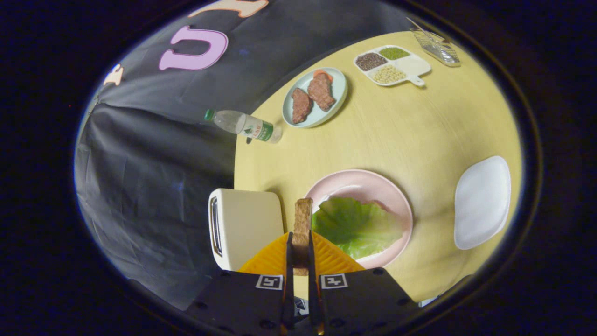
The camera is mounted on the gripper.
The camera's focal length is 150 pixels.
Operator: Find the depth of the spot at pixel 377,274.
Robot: Roughly 2.4 in from the viewpoint.
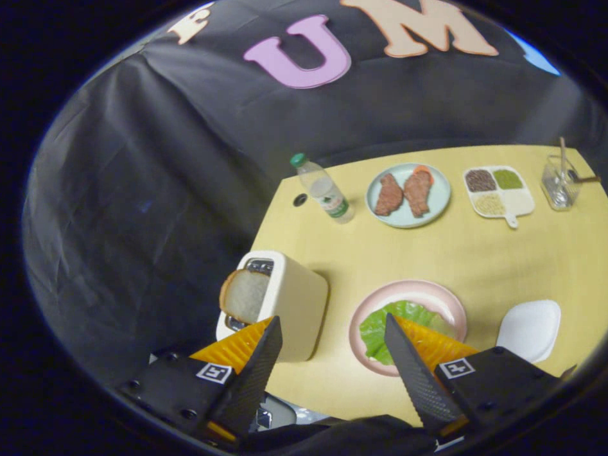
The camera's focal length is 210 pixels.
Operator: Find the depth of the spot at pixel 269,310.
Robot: Roughly 11.5 in from the viewpoint.
